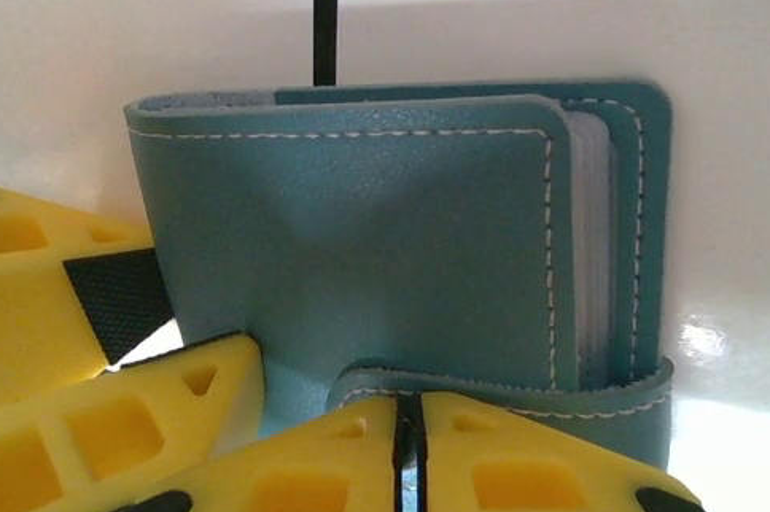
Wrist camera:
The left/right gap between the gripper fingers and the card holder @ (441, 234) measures 0.3 centimeters to the right.
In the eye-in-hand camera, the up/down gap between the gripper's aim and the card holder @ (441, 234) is 3.3 centimeters up.
